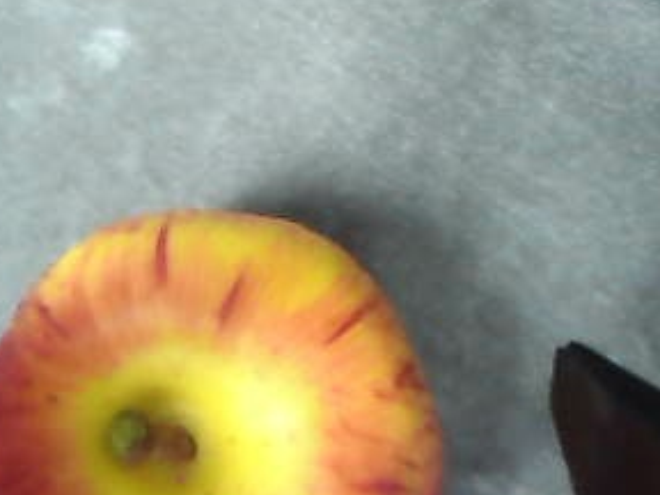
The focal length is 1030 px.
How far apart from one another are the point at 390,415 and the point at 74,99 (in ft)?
0.336

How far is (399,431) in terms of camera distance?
139 mm

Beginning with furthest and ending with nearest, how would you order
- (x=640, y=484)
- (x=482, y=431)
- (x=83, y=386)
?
(x=482, y=431) → (x=83, y=386) → (x=640, y=484)

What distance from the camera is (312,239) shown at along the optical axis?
14.7cm

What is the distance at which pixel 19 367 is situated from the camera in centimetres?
13.8

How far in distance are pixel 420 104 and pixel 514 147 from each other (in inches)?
0.76

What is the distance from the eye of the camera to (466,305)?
198mm

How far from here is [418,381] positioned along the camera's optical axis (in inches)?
5.69

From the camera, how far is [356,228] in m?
0.200

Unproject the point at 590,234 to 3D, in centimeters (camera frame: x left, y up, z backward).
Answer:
(-4.8, 0.3, -19.9)

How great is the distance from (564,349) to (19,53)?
0.131 m

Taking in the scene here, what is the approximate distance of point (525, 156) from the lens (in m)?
0.202

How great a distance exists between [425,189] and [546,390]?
42mm

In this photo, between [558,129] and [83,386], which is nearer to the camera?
[83,386]

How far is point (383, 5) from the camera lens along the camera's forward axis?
20.6 centimetres

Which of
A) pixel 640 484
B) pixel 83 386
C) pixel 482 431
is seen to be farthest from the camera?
pixel 482 431

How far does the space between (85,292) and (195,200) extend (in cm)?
6.4

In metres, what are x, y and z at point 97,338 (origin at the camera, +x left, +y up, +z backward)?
(0.031, -0.012, -0.136)

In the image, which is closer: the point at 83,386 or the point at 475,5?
the point at 83,386

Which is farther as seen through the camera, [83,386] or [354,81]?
[354,81]

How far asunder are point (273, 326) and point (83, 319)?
26 mm

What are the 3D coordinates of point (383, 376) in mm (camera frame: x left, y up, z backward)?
(-7, -17, -139)

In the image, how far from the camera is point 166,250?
13.9 cm
